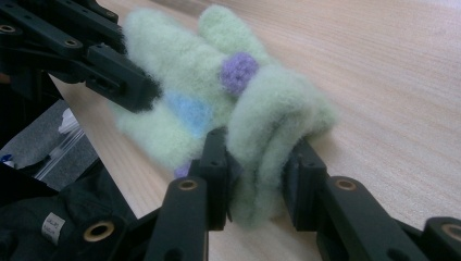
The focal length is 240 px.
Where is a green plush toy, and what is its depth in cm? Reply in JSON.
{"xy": [229, 88], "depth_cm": 8.5}
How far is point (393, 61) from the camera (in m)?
0.117
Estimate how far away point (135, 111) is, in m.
0.114
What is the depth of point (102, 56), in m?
0.111
